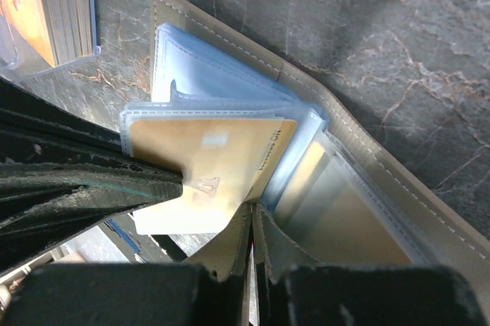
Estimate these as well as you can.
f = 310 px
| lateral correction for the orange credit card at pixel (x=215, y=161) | left |
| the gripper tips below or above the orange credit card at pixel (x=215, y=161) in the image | below |
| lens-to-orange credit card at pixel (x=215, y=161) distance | 115 mm |
